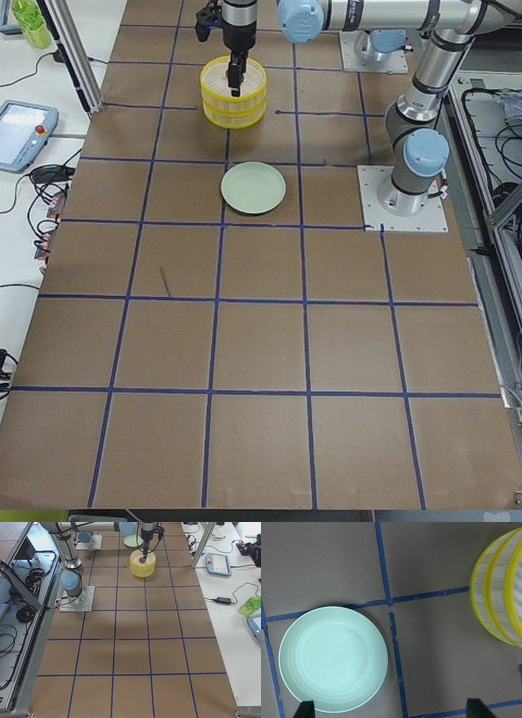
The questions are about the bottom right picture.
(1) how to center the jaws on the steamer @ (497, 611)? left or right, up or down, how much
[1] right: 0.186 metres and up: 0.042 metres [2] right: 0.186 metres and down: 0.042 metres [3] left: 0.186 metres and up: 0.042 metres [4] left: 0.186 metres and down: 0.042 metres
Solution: 1
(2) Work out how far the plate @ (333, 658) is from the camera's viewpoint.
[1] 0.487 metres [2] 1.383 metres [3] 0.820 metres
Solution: 1
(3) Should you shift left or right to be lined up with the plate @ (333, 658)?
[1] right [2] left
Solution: 2
